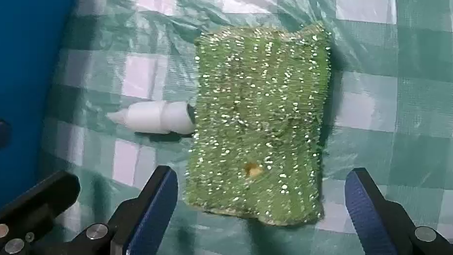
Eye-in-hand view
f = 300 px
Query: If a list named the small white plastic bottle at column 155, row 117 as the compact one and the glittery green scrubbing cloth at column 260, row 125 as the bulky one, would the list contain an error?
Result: No
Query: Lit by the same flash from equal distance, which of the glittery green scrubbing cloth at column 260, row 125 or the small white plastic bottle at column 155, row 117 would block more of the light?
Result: The glittery green scrubbing cloth
